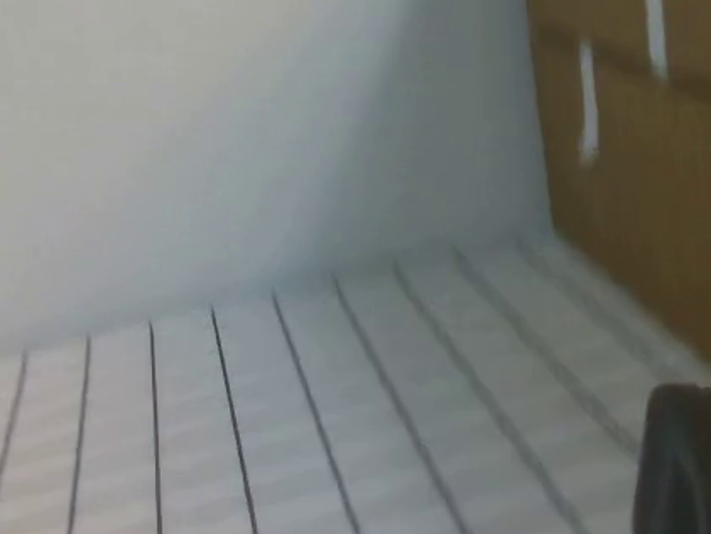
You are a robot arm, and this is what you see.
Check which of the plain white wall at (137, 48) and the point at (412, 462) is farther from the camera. the plain white wall at (137, 48)
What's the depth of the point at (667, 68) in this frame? ~513mm
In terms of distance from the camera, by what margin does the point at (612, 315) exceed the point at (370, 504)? ~120mm
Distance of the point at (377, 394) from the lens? ~599mm
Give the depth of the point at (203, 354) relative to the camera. ~704mm
